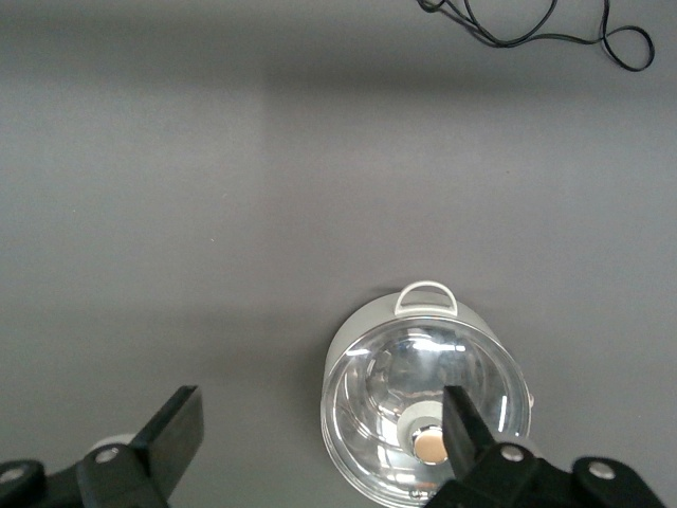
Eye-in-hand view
Which lies at a shorter distance from the camera: the point at (167,118) or the point at (624,491)?
Answer: Comparing how far the point at (167,118) and the point at (624,491) are from the camera, the nearer is the point at (624,491).
Which has the lower depth value, the point at (467,483) or the point at (501,152)?
Answer: From the camera's viewpoint, the closer of the point at (467,483) and the point at (501,152) is the point at (467,483).
how far is the point at (352,233) from the point at (509,374) in real life
Answer: Taking depth into account, the point at (509,374) and the point at (352,233) are 267 millimetres apart.
Which one's further back, the point at (509,374) or the point at (352,233)?
Answer: When the point at (509,374) and the point at (352,233) are compared by camera distance, the farther is the point at (352,233).
Find the distance between the point at (628,26) and the camera.
Answer: The point at (628,26) lies at roughly 531 millimetres from the camera.
What distance is there between the point at (501,152) and the point at (624,491)?
Answer: The distance of the point at (501,152) from the point at (624,491) is about 529 millimetres.
Compute the norm of the vector from the point at (167,118) to the point at (467,483).
Answer: distance from the point at (167,118) to the point at (467,483) is roughly 598 millimetres
